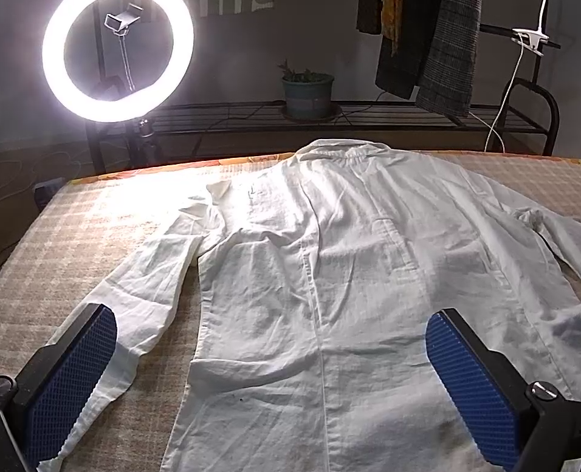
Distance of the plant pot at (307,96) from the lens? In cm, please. 92.3 centimetres
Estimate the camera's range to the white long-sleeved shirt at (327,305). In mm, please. 336 millimetres
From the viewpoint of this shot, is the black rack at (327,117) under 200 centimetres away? Yes
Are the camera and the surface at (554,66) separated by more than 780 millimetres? Yes
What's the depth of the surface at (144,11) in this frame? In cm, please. 44.9 centimetres
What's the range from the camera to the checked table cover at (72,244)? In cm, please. 41.8 centimetres
